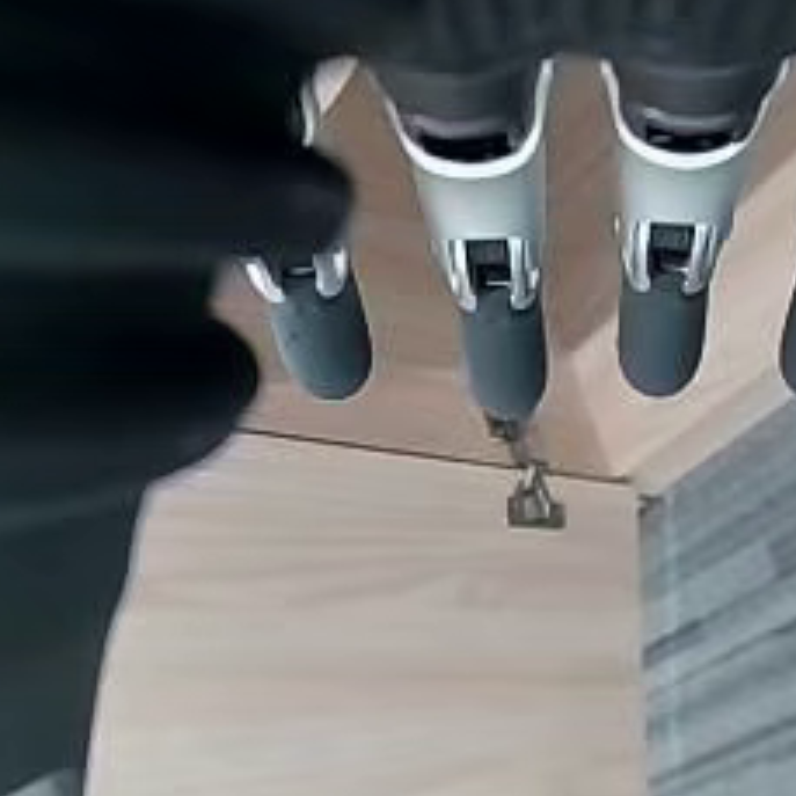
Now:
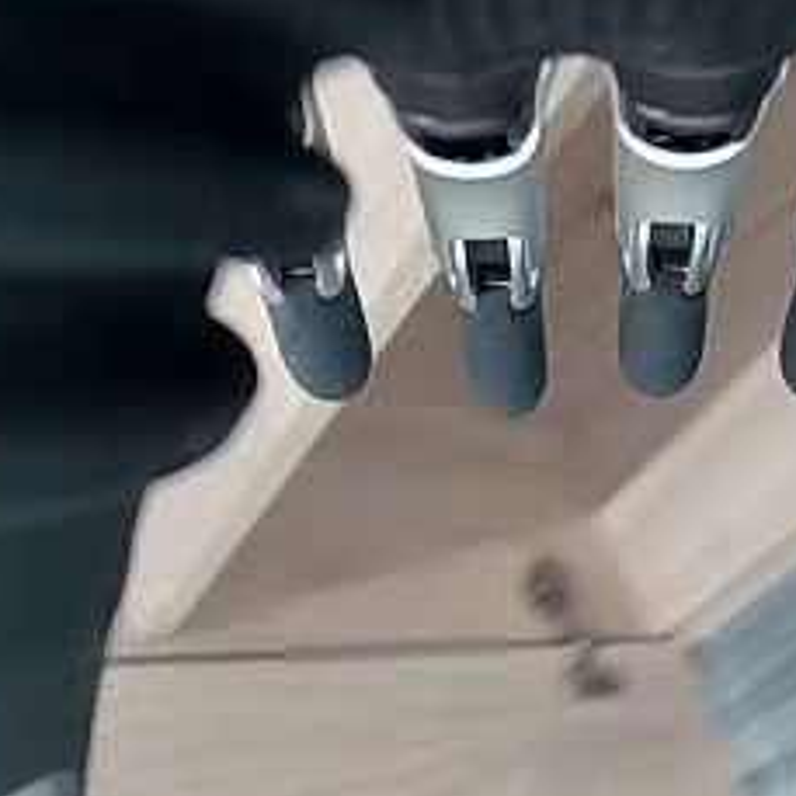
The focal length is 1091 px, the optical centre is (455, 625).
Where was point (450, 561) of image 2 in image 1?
[410, 374]
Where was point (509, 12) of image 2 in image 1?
on the gripper
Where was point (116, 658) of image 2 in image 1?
hidden
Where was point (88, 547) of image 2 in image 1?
on the gripper
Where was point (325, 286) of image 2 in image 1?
on the gripper
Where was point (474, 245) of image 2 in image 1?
on the gripper
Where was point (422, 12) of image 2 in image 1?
on the gripper
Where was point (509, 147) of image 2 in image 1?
on the gripper
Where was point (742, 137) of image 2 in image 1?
on the gripper
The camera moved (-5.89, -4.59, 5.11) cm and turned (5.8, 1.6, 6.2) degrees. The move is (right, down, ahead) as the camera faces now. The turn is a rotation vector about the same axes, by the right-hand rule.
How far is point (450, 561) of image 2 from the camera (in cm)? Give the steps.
Match in image 1: (410, 374)
Lens distortion: small
Corrected for the turn = (410, 374) rotated by (-5.8, -1.6, -6.2) degrees = (360, 495)
Shift in x = 360 - 450 = -90 px
Pixels from centre = 360 - 455 = -95 px
Depth = (focal length * move right - pixels from centre * move ahead) / shift = (1091 * (-5.89) - (-95) * 5.11) / (-90) = (-6425.99 - (-485.45)) / (-90) = -5940.54 / (-90) = 66.0 cm
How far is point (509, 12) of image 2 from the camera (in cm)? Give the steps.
Match in image 1: it moves with the camera, so can't triangulate
Estimated depth ~ 7.4 cm
